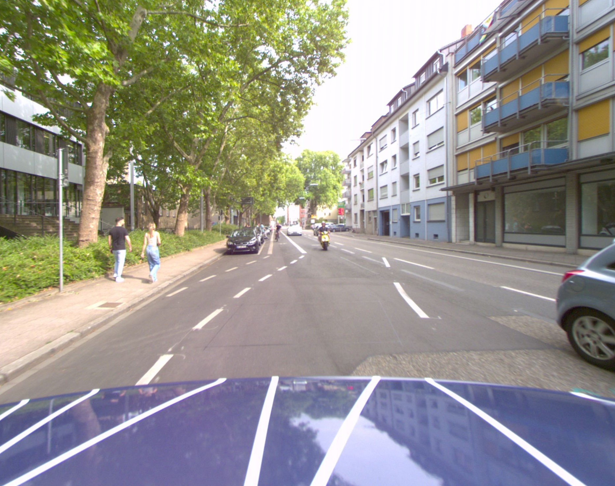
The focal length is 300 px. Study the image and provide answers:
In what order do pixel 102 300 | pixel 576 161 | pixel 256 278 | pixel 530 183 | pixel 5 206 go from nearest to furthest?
pixel 102 300 < pixel 256 278 < pixel 576 161 < pixel 530 183 < pixel 5 206

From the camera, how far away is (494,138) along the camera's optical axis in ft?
58.6

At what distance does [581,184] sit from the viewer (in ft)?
44.2

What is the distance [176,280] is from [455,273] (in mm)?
8843

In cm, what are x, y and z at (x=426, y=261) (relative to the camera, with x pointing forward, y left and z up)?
(1351, -498, -74)

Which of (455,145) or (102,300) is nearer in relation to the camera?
(102,300)

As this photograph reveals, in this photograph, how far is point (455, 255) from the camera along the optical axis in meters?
16.7

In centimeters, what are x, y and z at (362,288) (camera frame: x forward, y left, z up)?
(788, -133, -114)

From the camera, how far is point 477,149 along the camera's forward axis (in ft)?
63.2

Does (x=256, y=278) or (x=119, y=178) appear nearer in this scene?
(x=256, y=278)

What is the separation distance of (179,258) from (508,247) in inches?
678

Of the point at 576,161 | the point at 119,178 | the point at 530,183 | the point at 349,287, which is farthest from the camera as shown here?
the point at 119,178

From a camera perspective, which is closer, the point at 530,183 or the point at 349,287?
the point at 349,287

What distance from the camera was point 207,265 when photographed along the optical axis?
12.4m

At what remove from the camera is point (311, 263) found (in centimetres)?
1296

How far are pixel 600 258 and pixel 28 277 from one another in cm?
917

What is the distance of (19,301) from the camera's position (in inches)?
209

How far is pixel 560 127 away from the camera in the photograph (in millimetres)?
14388

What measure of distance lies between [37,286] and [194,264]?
671cm

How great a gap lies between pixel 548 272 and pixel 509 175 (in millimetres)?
13121

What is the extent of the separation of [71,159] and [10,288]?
30.5 metres

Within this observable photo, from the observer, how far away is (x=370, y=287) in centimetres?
794

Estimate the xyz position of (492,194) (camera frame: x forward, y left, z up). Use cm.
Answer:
(1838, -1050, 284)
